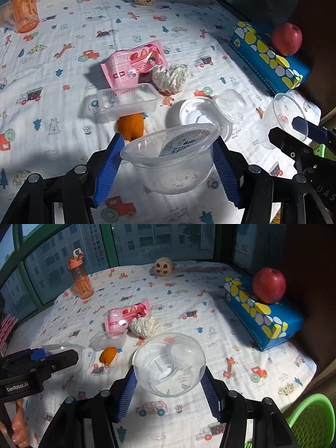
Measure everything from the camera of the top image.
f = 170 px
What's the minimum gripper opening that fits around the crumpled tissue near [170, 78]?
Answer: My estimate is 5.6 cm.
